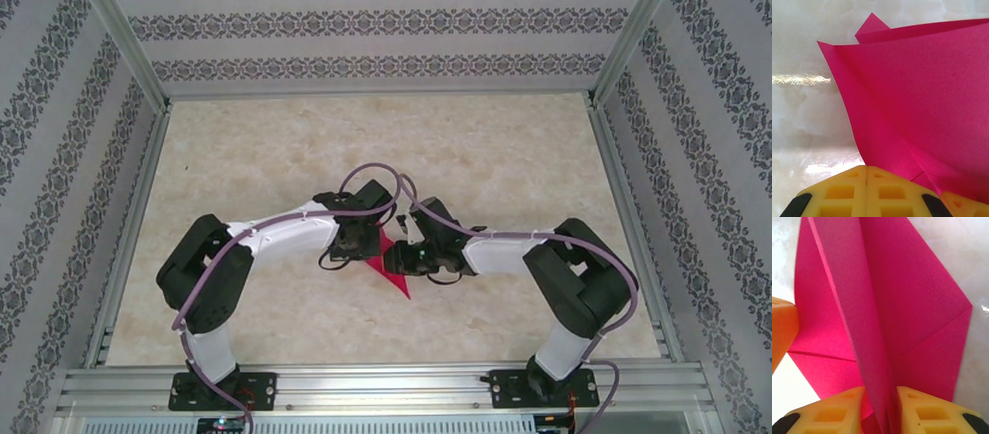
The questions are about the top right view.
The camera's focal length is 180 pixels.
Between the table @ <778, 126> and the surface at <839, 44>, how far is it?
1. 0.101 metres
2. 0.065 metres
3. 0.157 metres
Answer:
2. 0.065 metres
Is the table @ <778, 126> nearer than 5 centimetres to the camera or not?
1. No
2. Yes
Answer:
1. No
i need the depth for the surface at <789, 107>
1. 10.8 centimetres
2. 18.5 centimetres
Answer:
1. 10.8 centimetres
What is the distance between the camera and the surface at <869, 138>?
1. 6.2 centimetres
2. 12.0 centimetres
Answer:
2. 12.0 centimetres
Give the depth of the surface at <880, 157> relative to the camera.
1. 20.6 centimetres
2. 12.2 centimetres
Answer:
2. 12.2 centimetres
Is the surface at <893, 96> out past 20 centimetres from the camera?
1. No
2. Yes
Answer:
1. No
